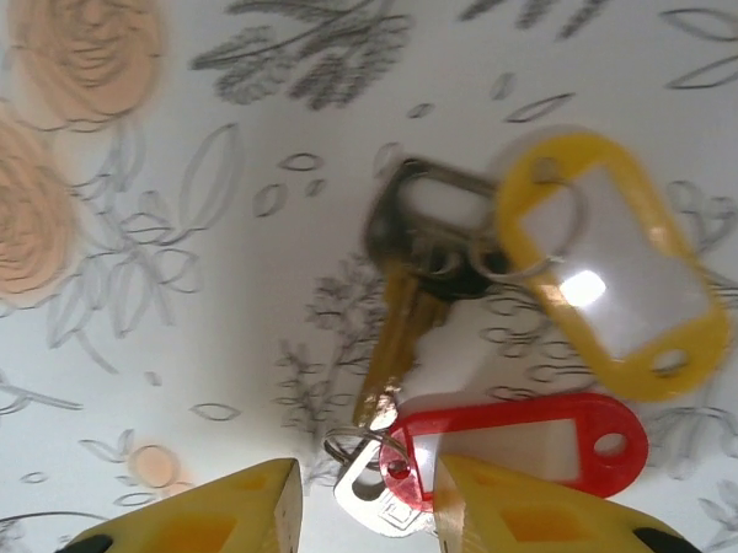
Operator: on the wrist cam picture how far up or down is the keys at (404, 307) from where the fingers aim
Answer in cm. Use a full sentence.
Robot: From the hand camera's perspective, the keys at (404, 307) is offset from the gripper centerline by 3.3 cm up.
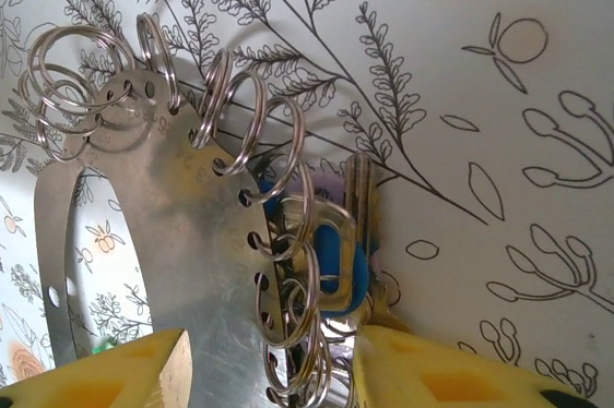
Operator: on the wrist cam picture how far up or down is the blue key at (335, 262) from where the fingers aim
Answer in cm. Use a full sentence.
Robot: From the hand camera's perspective, the blue key at (335, 262) is offset from the gripper centerline by 1.8 cm up.
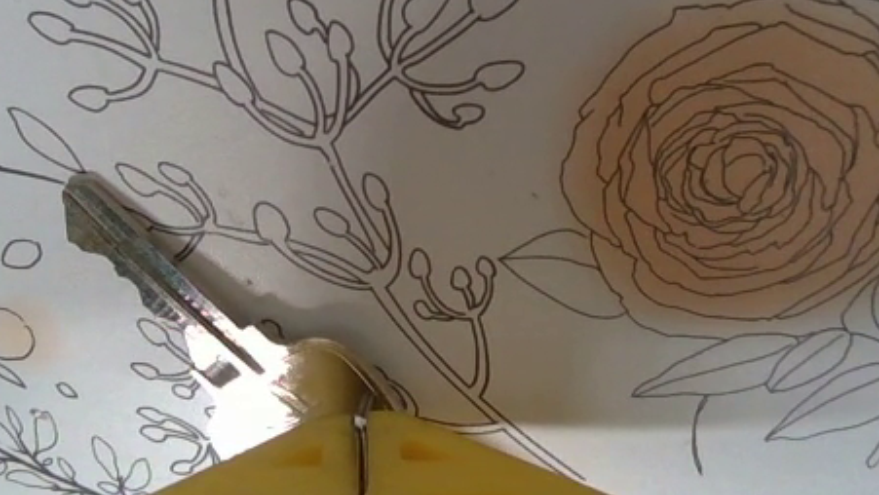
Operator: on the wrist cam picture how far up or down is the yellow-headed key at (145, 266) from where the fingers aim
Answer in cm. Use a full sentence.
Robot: From the hand camera's perspective, the yellow-headed key at (145, 266) is offset from the gripper centerline by 1.8 cm up.
